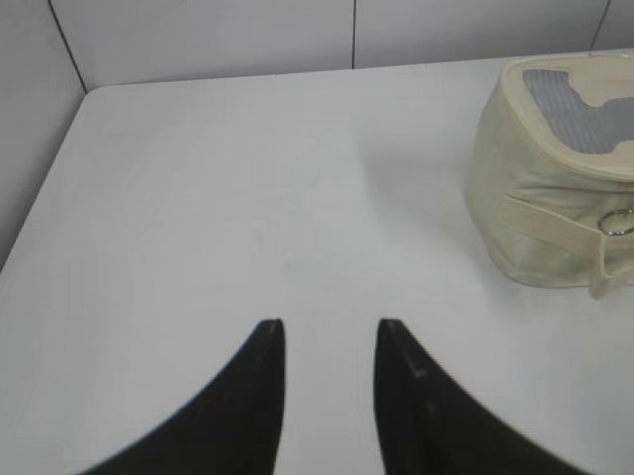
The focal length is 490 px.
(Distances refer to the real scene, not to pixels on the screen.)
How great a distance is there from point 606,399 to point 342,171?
0.326 meters

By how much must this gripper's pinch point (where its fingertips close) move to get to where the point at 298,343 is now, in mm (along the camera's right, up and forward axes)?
(-18, -65, 278)

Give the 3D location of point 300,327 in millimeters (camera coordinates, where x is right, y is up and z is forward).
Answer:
(-14, -89, 410)

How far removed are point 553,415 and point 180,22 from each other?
0.624 m

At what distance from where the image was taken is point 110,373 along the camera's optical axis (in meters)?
0.385

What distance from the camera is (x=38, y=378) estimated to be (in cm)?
38.3

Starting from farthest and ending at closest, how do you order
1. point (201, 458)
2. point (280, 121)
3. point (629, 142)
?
point (280, 121), point (629, 142), point (201, 458)

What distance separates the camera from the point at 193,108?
65.4cm

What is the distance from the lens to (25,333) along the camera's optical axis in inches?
16.22

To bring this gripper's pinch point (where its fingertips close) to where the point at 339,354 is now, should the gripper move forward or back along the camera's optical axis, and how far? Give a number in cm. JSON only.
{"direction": "forward", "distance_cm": 27.1}

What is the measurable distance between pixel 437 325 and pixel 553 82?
0.225 meters

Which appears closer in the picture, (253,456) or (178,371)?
(253,456)

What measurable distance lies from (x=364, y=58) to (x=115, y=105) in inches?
14.33

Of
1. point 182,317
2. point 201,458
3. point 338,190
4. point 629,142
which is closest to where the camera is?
point 201,458

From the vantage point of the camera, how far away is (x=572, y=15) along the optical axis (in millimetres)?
733

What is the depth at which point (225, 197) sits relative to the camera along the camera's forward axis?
1.729 feet

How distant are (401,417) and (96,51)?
72.0 cm

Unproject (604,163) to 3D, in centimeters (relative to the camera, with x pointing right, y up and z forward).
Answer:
(19.6, 3.9, 33.5)

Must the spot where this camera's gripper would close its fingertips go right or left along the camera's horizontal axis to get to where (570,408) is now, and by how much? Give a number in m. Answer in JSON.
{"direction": "right", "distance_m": 0.181}

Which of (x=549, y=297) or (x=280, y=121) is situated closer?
(x=549, y=297)

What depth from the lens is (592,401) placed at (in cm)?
36.1

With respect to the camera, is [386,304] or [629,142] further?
[386,304]

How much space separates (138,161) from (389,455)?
0.539 meters

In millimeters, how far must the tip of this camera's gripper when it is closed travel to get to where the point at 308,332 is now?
292

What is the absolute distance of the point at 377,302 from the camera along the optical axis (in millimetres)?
426

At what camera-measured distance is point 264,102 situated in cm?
66.2

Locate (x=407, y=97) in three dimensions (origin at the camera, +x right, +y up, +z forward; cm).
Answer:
(12.3, 16.8, 66.2)
